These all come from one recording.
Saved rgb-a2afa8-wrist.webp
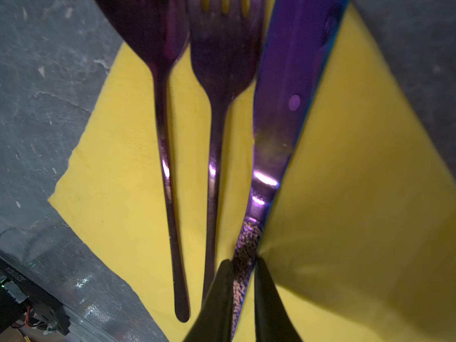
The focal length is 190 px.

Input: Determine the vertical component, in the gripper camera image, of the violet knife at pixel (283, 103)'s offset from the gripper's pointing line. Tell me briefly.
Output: Go 76 millimetres up.
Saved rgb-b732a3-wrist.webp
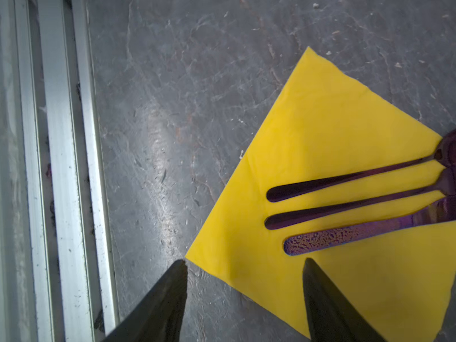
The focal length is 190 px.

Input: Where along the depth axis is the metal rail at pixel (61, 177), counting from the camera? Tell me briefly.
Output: 158 millimetres or so.
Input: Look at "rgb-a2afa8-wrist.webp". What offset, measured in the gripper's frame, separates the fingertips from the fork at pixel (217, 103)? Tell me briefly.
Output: Looks like 8 millimetres left, 74 millimetres up and 10 millimetres forward.
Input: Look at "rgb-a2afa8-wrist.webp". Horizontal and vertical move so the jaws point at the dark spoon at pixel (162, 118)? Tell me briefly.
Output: 33 millimetres left and 67 millimetres up.
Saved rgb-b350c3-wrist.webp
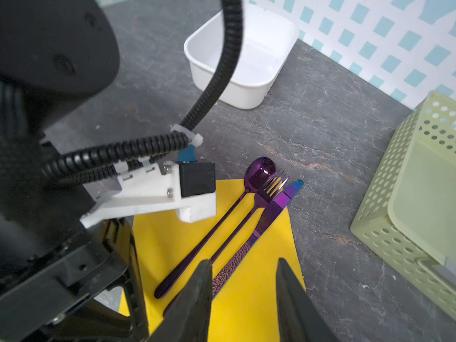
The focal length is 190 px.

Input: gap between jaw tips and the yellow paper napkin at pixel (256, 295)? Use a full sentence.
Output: The fingertips are 156 millimetres from the yellow paper napkin at pixel (256, 295).
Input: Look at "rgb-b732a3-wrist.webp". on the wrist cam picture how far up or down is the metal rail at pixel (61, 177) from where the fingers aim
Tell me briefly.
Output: A correction of 7 millimetres up.
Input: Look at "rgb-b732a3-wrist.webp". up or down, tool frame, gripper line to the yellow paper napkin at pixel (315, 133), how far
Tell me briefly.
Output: Estimate: 34 millimetres up.
